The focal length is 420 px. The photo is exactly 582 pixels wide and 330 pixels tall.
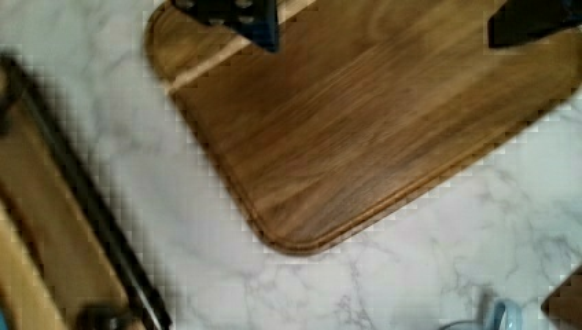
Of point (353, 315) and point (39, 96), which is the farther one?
point (353, 315)

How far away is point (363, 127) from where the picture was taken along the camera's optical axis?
16.64 inches

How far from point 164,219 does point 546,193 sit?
1.275ft

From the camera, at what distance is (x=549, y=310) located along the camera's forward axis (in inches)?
16.06

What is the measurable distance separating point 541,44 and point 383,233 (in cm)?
24.3

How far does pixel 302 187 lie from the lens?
0.422m

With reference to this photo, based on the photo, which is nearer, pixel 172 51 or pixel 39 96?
pixel 39 96

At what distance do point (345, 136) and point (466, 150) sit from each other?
118mm

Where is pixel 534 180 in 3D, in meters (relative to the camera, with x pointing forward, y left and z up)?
(0.422, -0.236, -0.020)

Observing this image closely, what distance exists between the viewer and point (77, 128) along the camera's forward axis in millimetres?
458

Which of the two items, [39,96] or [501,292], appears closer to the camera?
[39,96]

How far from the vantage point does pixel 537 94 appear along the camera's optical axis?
416 mm

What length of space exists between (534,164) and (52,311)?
0.442 metres

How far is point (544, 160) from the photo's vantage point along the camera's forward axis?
1.389 feet

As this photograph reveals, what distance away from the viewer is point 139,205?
44.7 centimetres

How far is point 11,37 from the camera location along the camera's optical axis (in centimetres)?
47.3

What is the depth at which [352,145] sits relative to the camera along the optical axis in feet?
1.384

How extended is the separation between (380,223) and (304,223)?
0.079 metres

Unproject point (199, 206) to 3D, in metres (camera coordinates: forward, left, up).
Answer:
(0.441, 0.102, -0.048)

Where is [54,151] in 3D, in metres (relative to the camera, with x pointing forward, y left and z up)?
(0.362, 0.207, 0.007)

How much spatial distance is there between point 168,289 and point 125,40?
26.9 centimetres
